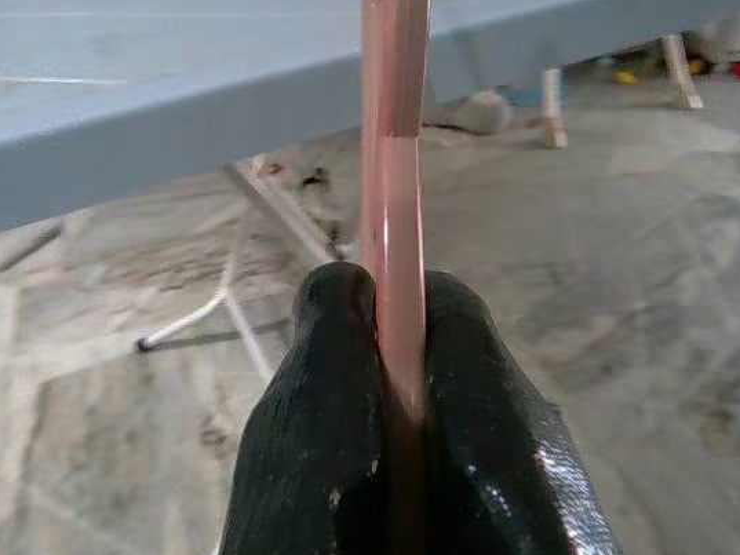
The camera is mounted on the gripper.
(1) Need depth of the point at x=108, y=395 from the camera. [inches] Round it. Don't use digits.
Solution: Forty-four inches.
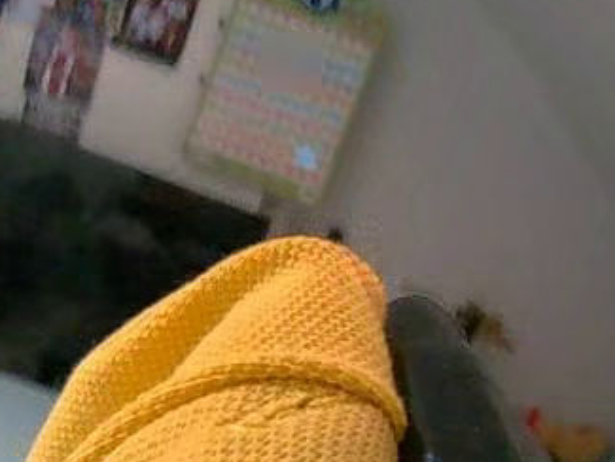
(2) Need depth of the point at x=245, y=286 from the camera. [inches] Round it. Don't use digits.
Solution: Four inches.
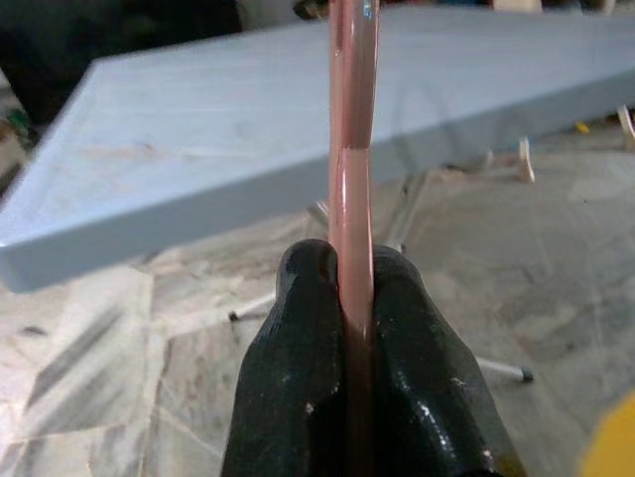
(3) Need depth of the pink bar at x=352, y=198 from the camera. [inches] Round it. Don't use digits.
Solution: Three inches.
